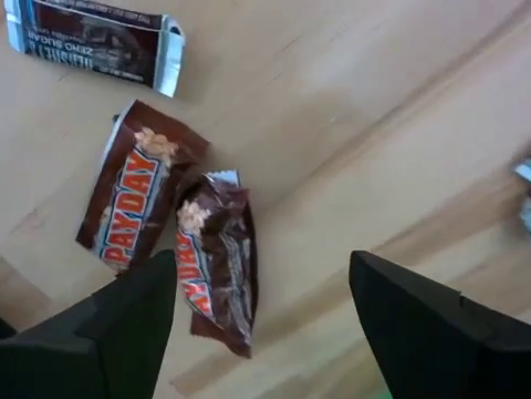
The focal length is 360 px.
the dark brown candy bar at 215,251 separation from fingertips: 63 mm
tool-frame up/down offset to the reddish-brown candy bar at 156,147: Up: 25 mm
the reddish-brown candy bar at 156,147 lateral offset: Left: 43 mm
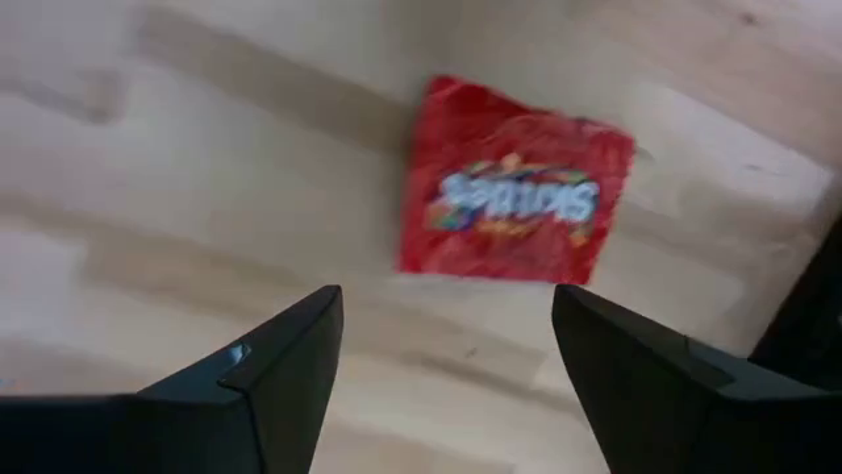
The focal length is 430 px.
the red packet at 519,169 separation from fingertips: 66 mm
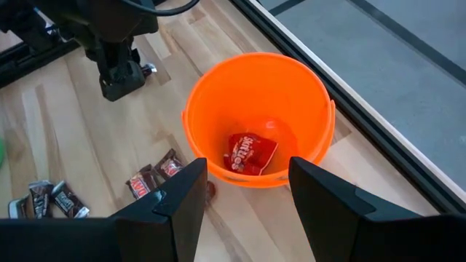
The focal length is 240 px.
the bright red square candy packet at 251,148 separation from fingertips: 212 mm
